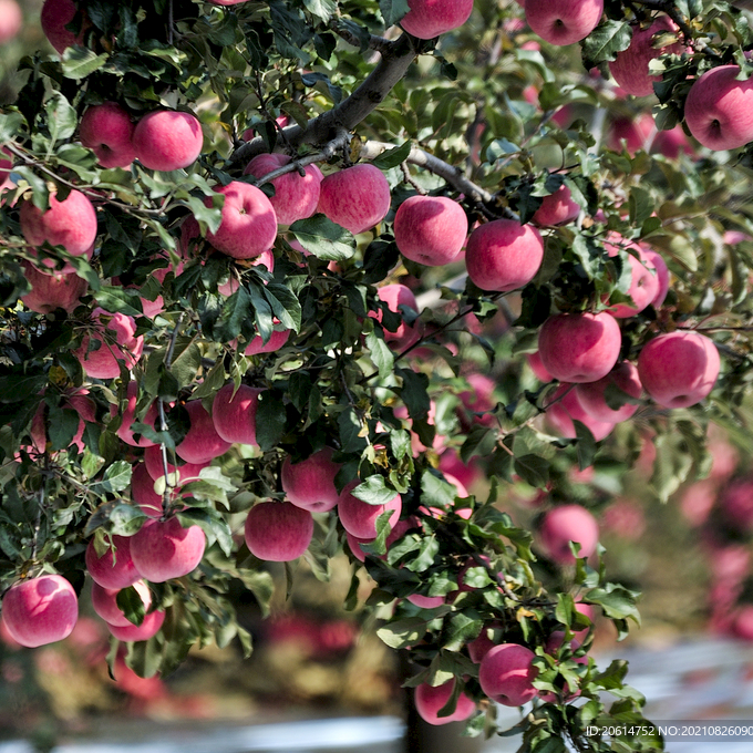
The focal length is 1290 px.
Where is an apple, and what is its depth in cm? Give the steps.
Position in the image: (679, 369)
Endpoints: (641, 381), (718, 356)
Size in pixels = sqrt((718 - 641)^2 + (381 - 356)^2) = 81 px
True size ≈ 8.3 cm
Distance = focal length * true size / size in pixels = 1290 * 8.3 / 81 = 132.2 cm
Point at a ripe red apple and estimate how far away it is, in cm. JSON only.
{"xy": [728, 109], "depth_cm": 113.3}
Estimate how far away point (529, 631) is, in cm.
117.3
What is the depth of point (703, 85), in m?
1.146
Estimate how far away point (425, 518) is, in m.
1.209
